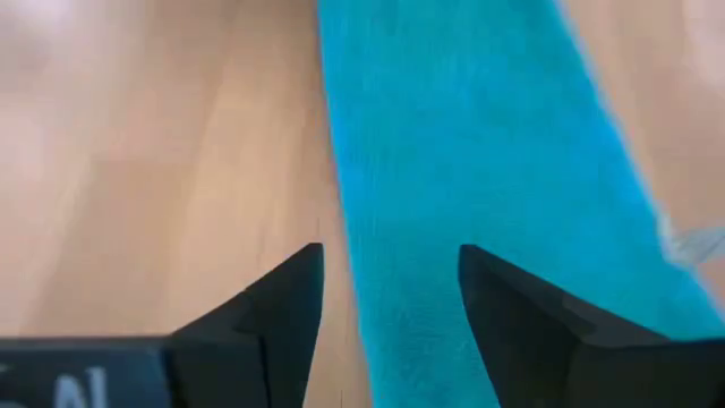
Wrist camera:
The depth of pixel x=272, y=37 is 21.1 cm.
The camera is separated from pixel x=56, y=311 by 14.6 cm.
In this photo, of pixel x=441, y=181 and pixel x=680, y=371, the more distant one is pixel x=441, y=181.
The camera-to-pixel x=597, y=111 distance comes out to 20.4 cm.
